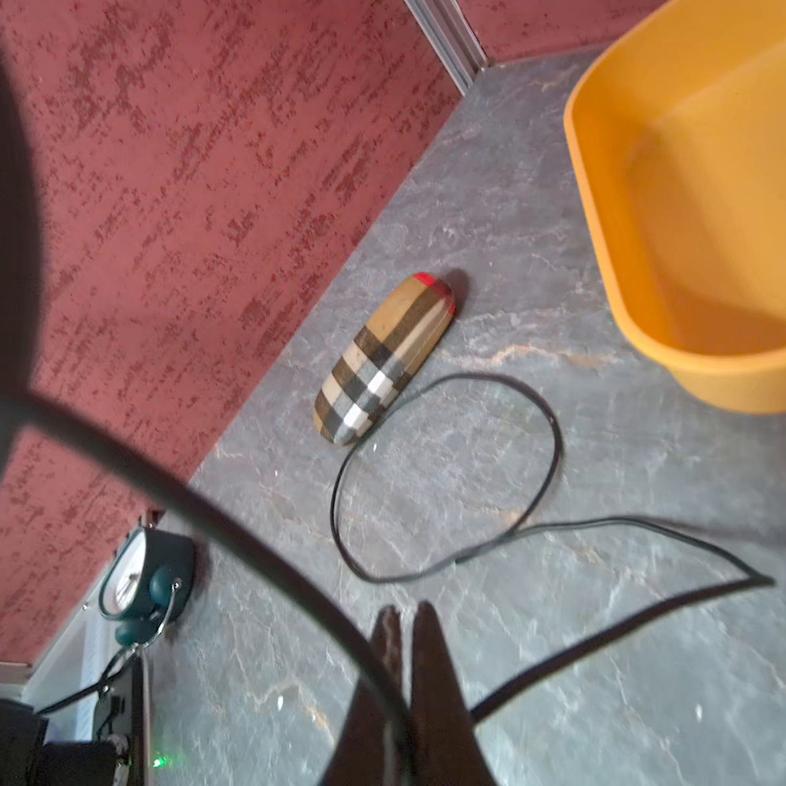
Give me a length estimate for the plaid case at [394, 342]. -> 15.6 cm.
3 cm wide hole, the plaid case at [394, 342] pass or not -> No.
